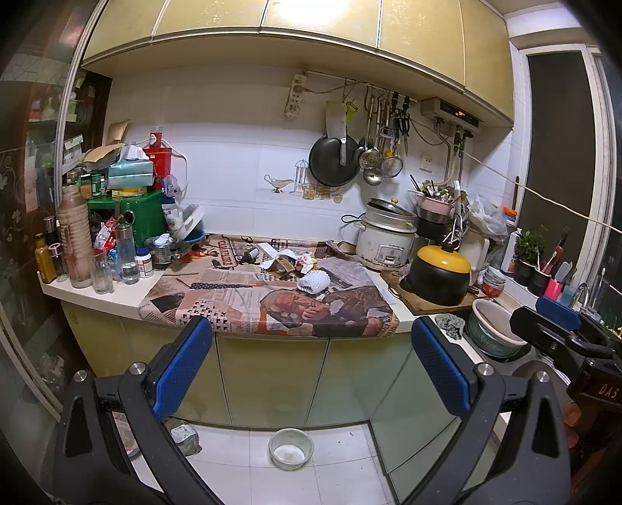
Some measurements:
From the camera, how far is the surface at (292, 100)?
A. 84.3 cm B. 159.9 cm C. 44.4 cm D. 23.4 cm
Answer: A
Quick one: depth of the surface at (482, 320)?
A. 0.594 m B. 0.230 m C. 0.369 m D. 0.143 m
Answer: A
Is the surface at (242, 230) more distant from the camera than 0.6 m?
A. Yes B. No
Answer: A
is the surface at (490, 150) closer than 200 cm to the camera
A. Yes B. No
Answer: A
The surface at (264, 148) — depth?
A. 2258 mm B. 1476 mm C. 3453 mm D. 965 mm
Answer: D
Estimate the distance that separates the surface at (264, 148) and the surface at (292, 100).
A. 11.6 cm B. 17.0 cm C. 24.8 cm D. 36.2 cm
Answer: C
